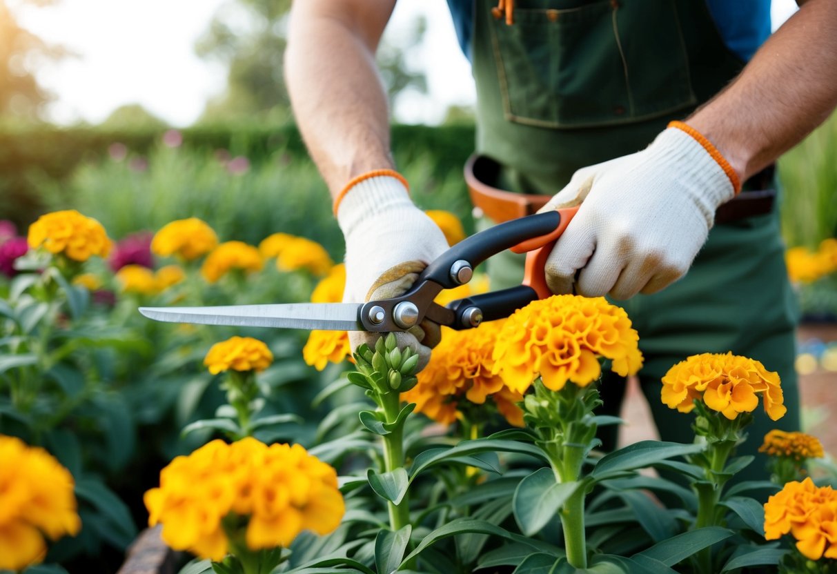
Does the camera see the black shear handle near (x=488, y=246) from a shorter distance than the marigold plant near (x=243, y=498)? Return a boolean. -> false
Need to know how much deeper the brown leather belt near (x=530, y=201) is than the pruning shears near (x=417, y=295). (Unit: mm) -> approximately 239 mm
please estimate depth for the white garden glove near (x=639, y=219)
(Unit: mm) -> approximately 829 mm
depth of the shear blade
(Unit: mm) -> approximately 820 mm
